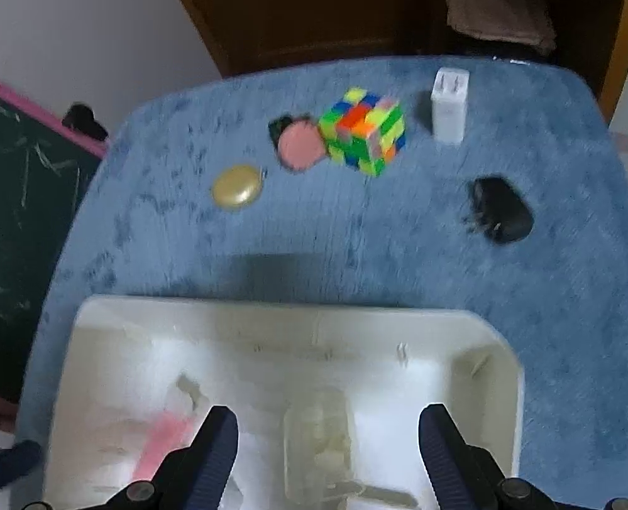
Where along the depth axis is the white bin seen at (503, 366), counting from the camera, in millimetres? It's about 185 millimetres away.
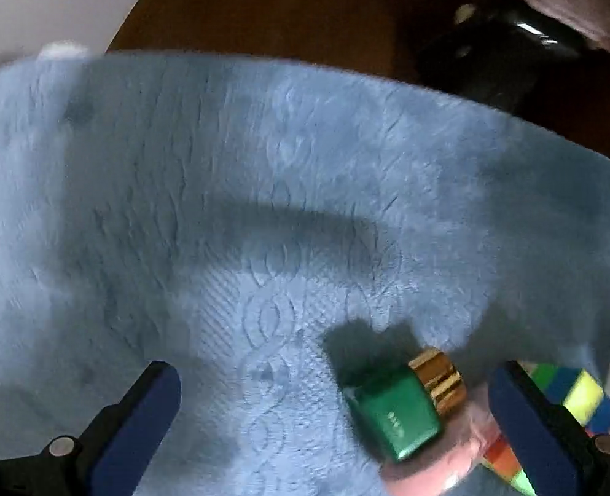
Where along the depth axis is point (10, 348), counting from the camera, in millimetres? It's about 155 millimetres away.
